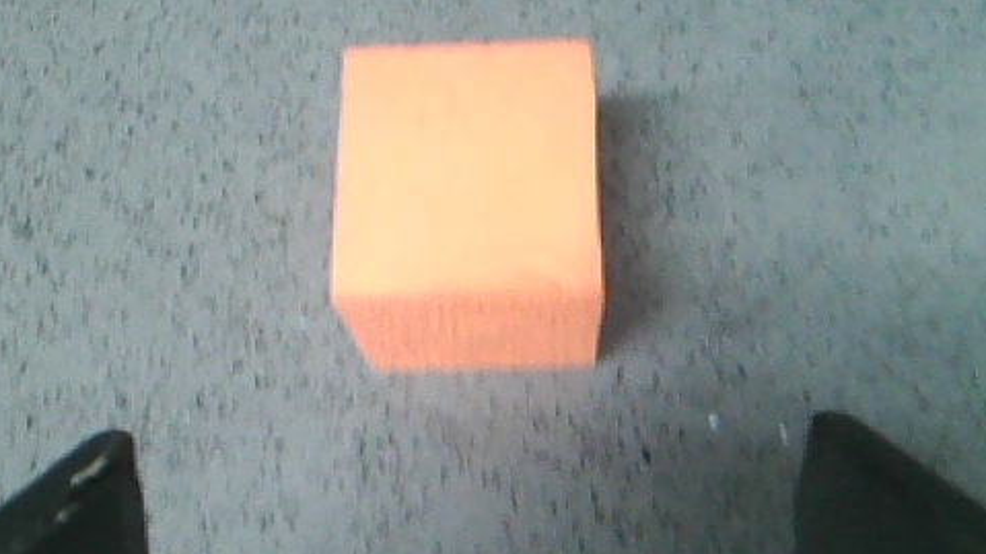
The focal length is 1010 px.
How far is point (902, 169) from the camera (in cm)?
28.8
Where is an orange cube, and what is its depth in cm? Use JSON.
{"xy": [466, 235], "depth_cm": 22.4}
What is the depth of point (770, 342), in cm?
27.1
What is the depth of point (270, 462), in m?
0.268
